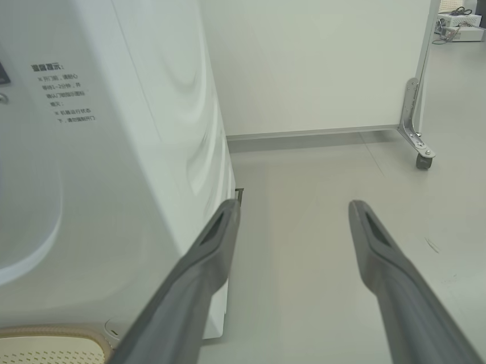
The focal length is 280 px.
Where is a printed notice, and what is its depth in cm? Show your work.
Pixel: (59, 83)
Edge pixels: (52, 61), (70, 123)
Apparent size = sqrt((70 - 52)**2 + (123 - 61)**2) = 65 px
Physical size ~ 4.5 cm
Depth = focal length * physical size / apparent size = 280 * 4.5 / 65 = 19.4 cm
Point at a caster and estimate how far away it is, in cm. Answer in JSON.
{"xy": [423, 161], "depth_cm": 88.8}
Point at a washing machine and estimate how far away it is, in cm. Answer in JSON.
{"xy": [77, 181], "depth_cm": 25.3}
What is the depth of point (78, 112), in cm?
21.5
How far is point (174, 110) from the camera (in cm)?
35.1
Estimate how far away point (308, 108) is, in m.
0.93
